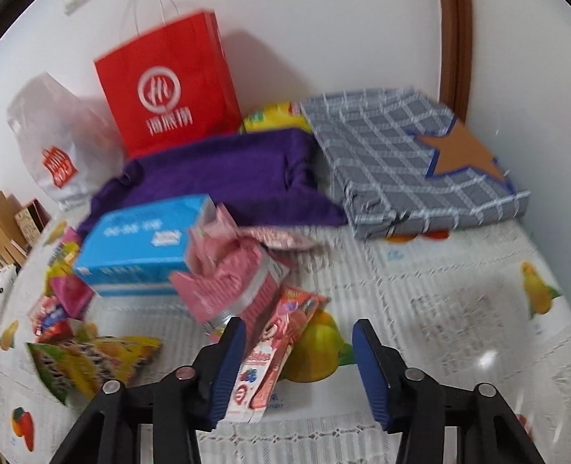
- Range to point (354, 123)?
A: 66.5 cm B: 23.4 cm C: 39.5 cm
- C
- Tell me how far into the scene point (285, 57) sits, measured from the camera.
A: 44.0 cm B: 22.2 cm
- A
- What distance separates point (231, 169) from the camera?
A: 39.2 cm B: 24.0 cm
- A
